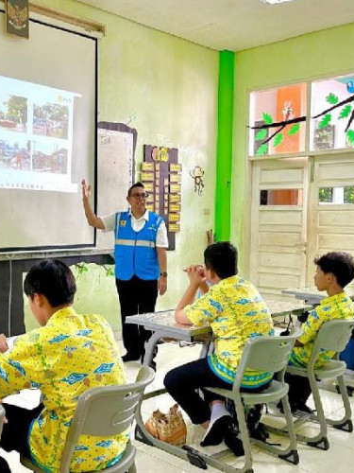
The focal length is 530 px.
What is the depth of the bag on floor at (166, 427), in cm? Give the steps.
Edge pixels: (145, 425), (186, 425)
True size ≈ 22.6 cm
Size in pixels = 186 - 145 = 41 px
Depth = focal length * true size / size in pixels = 530 * 22.6 / 41 = 292.1 cm
